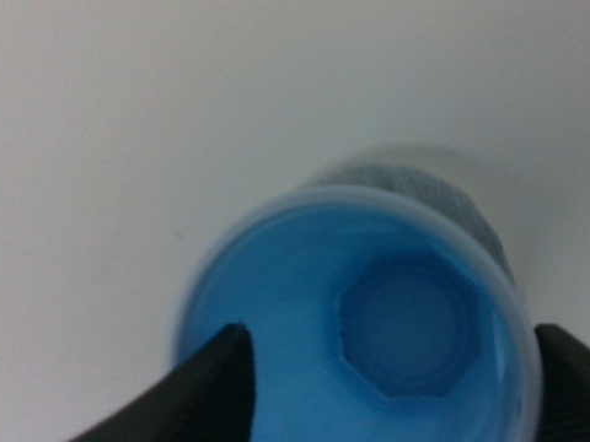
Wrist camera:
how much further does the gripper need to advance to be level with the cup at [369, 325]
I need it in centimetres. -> about 5.6 centimetres
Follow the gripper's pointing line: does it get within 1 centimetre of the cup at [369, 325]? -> no
